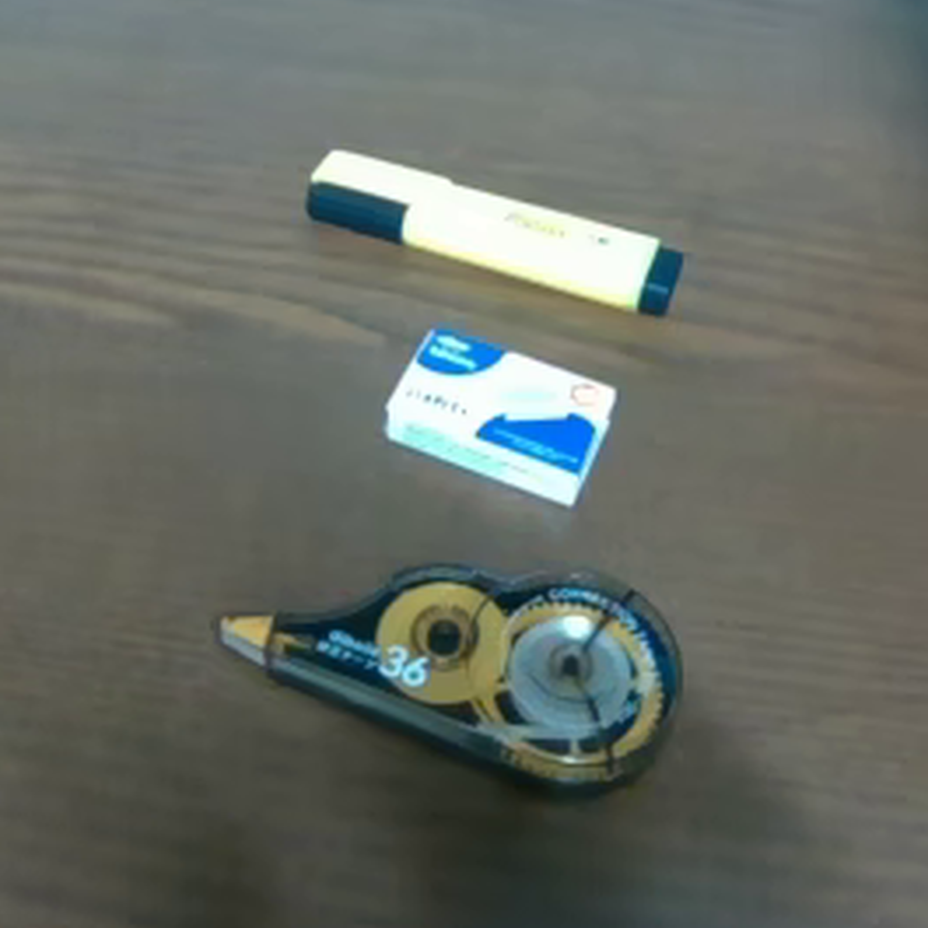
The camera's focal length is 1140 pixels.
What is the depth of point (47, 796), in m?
0.228
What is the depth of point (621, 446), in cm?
30.2
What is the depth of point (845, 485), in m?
0.295
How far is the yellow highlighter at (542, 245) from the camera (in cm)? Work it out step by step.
True size ≈ 11.4 cm
Edges: (314, 180), (674, 283)
Size in the image = √((674 - 314)² + (283 - 180)²) = 374 px
Depth = focal length · true size / size in the image = 1140 · 11.4 / 374 = 34.7 cm
